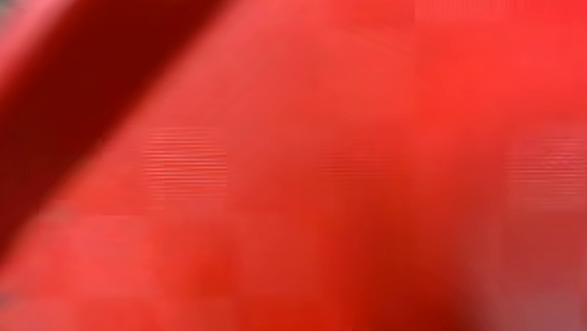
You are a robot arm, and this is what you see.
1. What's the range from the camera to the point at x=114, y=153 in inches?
3.7 inches, roughly.
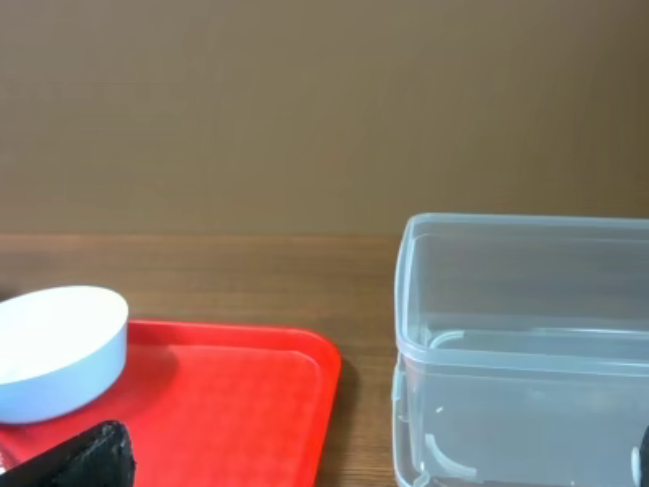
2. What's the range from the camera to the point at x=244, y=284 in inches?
21.1 inches, roughly.
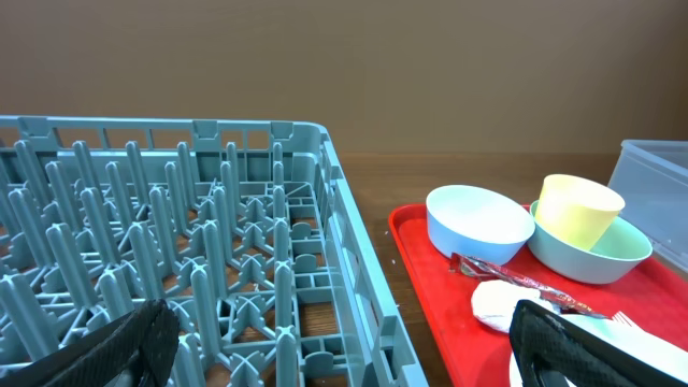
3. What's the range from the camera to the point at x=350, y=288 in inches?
9.8 inches, roughly.
